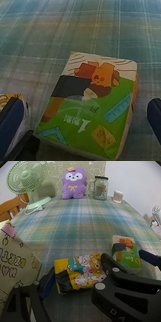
Q1. i need the depth for the green tissue pack at pixel (92, 107)
In inches, please. Just the number.
A1. 4.1

Q2. From this vantage point, how far off is the spot at pixel (91, 154)? In inches, please. Just the number.
A2. 3.7

Q3. Which one's nearer, the spot at pixel (93, 28) or the spot at pixel (79, 143)?
A3. spot at pixel (79, 143)

Q4. Estimate the camera's range to the spot at pixel (158, 155). In inches, please. Just the number.
A4. 4.1

Q5. what is distance of the spot at pixel (111, 40) to the camera
In inches, please. Just the number.
A5. 6.5

Q6. Less than 5 in between the lens and the spot at pixel (115, 30)? Reply YES or NO.
A6. NO

Q7. For this image, determine the depth of the spot at pixel (12, 139). In inches, please. Just the number.
A7. 3.6

